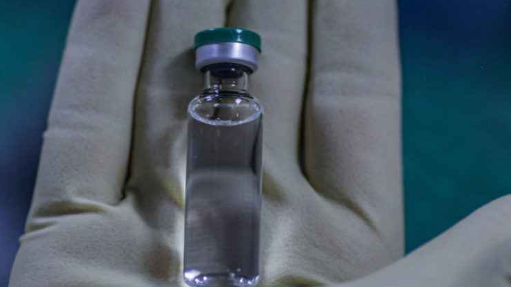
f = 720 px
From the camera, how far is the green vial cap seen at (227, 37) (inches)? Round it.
roughly 6 inches

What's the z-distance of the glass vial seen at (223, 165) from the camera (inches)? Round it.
roughly 6 inches

